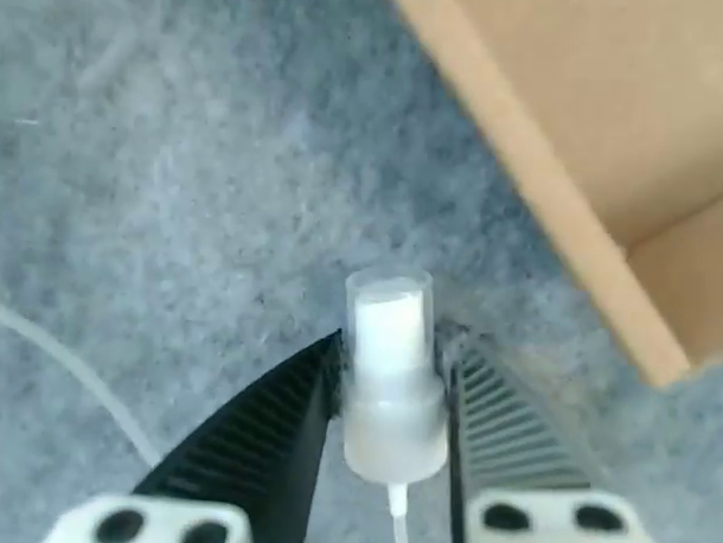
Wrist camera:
Which one is closer up, the grey carpeted table located at (162,165) or the cardboard box located at (552,178)? Answer: The cardboard box.
I want to know how far point (176,471) is from the camera. No need to be exact. Answer: 9 centimetres.
Report the depth value at point (409,458). No need to be exact. Answer: 11 centimetres.
